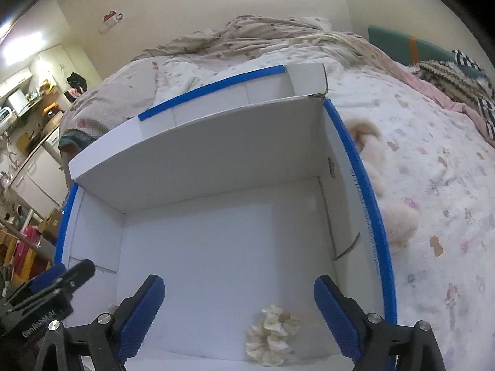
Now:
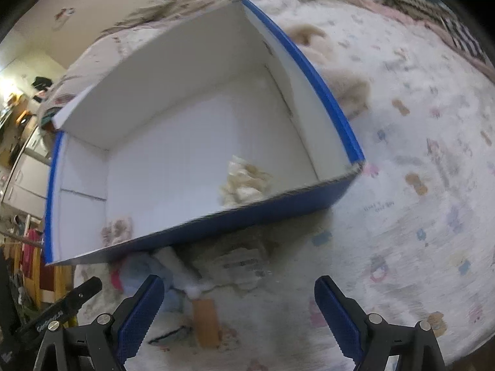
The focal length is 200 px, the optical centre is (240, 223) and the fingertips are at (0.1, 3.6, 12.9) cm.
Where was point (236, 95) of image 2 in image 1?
[280, 209]
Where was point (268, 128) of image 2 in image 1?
[308, 267]
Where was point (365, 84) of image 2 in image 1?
[415, 228]
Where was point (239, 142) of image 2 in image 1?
[275, 276]
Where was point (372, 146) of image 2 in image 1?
[399, 291]
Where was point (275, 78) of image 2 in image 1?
[327, 201]
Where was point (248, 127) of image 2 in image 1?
[288, 259]
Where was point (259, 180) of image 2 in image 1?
[290, 329]
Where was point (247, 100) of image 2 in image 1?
[291, 222]
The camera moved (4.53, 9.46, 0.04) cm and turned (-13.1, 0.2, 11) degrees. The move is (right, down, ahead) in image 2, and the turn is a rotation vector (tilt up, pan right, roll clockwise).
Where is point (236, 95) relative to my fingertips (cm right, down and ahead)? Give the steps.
Match in image 1: (280, 209)
Lens distortion: too large to triangulate
Depth ≈ 22.9 cm
Right of the camera ≈ -0.5 cm
Down from the camera ≈ -17.2 cm
From the fingertips = (right, down, depth) − fingertips = (-0.5, -17.2, 22.9) − (0.1, 3.6, 12.9) = (-0.6, -20.8, 10.0) cm
Would closing now pinch that exact spot? no
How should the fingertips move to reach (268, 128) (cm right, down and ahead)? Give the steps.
Match in image 1: (308, 267)
Lens distortion: too large to triangulate
Depth ≈ 21.0 cm
Right of the camera ≈ 3.2 cm
Down from the camera ≈ -10.9 cm
From the fingertips = (right, down, depth) − fingertips = (3.2, -10.9, 21.0) − (0.1, 3.6, 12.9) = (3.1, -14.5, 8.1) cm
Would closing now pinch that exact spot? no
